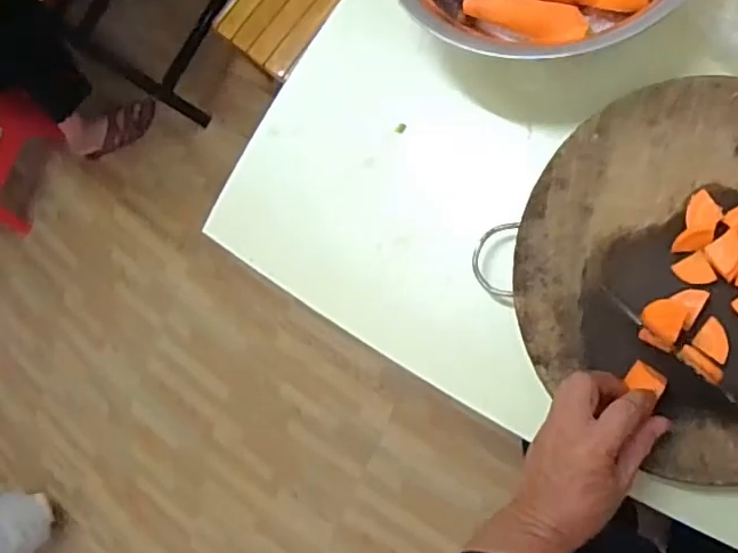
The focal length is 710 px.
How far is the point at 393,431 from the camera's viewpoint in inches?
50.24

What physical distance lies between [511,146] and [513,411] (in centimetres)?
22.6

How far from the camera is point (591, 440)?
0.437 m

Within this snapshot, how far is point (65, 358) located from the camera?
1618 millimetres

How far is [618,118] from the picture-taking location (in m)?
0.533

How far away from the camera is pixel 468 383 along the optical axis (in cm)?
56.0

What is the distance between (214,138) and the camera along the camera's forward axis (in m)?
1.509

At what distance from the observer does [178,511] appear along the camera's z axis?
1452 millimetres

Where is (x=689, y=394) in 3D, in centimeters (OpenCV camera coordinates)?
(23.7, 9.1, 48.4)

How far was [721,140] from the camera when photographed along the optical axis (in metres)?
0.501

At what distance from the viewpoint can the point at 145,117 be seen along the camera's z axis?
5.169ft

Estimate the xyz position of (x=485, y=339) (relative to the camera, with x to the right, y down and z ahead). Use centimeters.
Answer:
(9.3, 5.0, 55.8)

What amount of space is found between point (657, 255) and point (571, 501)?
204 millimetres

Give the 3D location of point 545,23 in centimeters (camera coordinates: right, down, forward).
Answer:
(14.2, -21.9, 56.5)
